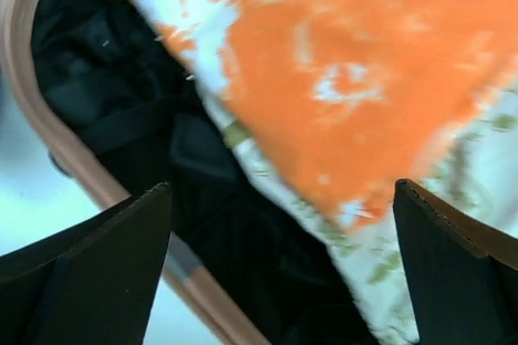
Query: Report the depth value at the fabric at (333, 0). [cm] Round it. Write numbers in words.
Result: twenty-three centimetres
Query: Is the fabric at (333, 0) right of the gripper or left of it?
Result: right
